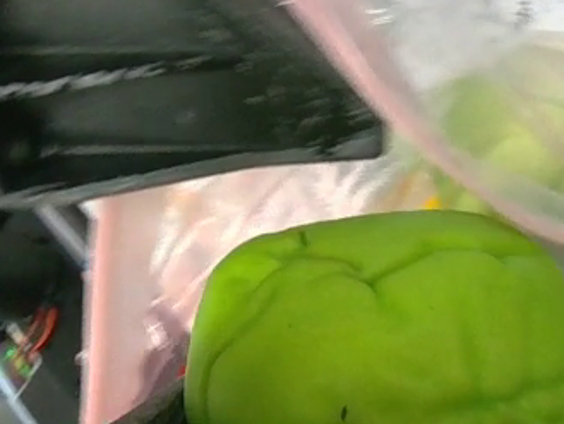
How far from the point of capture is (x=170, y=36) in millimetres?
146

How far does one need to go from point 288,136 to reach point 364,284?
0.194 feet

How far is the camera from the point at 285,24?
0.145 m

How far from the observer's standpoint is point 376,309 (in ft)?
0.332

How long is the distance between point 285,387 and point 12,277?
46.5 cm

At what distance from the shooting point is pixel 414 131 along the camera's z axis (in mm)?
142

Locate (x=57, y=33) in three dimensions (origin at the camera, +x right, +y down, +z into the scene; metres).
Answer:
(-0.040, -0.032, 0.147)

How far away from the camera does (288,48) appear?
14.6 centimetres

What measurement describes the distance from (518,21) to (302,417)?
14.83 inches

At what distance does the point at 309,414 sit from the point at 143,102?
8.1 cm

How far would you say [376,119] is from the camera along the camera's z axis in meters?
0.154

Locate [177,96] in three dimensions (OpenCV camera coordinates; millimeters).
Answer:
(-20, -22, 153)

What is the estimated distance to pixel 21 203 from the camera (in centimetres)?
15.4

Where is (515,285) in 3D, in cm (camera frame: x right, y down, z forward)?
(3.4, 1.1, 10.5)

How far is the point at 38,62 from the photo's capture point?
0.485 ft

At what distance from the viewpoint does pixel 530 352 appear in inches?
3.91

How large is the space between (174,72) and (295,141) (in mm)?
27
